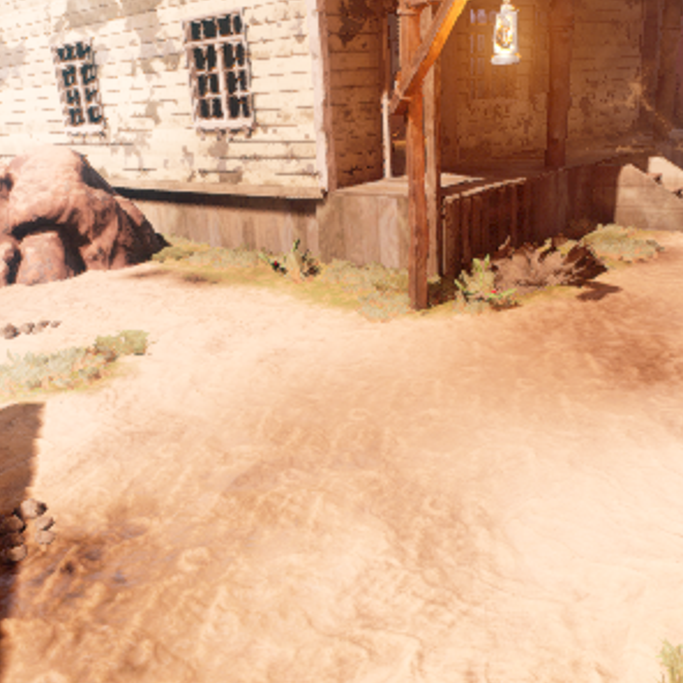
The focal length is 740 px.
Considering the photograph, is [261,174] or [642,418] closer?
[642,418]

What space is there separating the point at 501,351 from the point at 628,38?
1217cm

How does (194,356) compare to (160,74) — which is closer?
(194,356)

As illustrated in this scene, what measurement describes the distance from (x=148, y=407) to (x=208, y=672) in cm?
311

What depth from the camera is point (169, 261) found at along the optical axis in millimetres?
11325

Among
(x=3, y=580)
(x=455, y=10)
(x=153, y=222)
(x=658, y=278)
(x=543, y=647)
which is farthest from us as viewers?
(x=153, y=222)

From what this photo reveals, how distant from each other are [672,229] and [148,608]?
9.88 metres

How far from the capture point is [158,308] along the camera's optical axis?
880 centimetres

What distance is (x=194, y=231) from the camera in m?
12.5

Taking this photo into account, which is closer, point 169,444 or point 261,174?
point 169,444

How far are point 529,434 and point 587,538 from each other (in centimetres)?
123

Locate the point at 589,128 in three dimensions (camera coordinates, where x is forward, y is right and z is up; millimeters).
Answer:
(15313, 5029, 4277)

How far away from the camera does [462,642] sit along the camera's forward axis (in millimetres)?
3122

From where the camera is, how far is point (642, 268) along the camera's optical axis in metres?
9.09

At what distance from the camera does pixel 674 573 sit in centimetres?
349

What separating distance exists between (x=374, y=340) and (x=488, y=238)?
326cm

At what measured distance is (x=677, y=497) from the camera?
4.13 m

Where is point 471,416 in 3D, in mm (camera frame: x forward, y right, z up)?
(5333, 943, -558)

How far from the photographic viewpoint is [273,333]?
7.55 metres

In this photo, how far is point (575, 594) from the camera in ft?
11.1

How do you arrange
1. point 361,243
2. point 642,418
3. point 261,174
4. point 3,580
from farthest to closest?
point 261,174 → point 361,243 → point 642,418 → point 3,580

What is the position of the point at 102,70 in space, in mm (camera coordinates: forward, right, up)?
(12812, -4074, 4577)

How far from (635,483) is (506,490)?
749mm
